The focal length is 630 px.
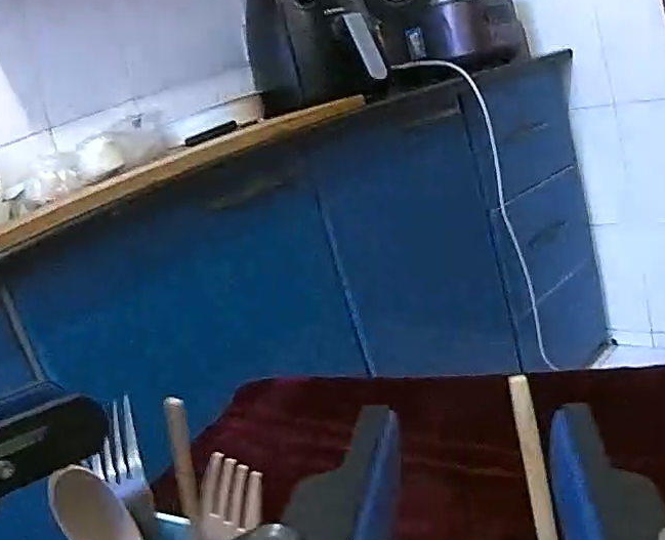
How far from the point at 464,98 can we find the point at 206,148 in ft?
1.781

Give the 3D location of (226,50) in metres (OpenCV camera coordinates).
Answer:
(-0.258, -0.495, 1.376)

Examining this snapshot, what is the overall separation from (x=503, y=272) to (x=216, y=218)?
64.7 cm

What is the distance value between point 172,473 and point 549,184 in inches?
43.57

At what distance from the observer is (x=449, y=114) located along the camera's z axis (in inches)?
43.56

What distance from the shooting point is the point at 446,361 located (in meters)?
1.130

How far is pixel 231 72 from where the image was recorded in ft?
4.556

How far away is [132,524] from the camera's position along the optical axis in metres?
0.230

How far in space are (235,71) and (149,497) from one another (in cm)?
128.5

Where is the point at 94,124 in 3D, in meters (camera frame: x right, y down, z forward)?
(-0.496, -0.287, 1.201)

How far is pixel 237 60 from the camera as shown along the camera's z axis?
4.574 ft

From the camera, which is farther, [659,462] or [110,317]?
[110,317]

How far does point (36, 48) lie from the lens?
1.107 m

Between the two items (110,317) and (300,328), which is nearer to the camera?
(110,317)

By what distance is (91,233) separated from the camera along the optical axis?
719mm

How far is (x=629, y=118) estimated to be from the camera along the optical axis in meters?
1.284

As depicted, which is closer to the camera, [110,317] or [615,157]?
[110,317]

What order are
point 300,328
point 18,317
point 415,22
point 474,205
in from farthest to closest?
point 415,22, point 474,205, point 300,328, point 18,317

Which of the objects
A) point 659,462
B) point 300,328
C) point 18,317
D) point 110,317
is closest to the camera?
point 659,462

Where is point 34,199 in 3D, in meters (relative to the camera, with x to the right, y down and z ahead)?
(-0.509, -0.114, 0.973)

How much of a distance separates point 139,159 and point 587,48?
0.995m

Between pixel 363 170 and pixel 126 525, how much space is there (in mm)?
812

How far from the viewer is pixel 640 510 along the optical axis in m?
0.081
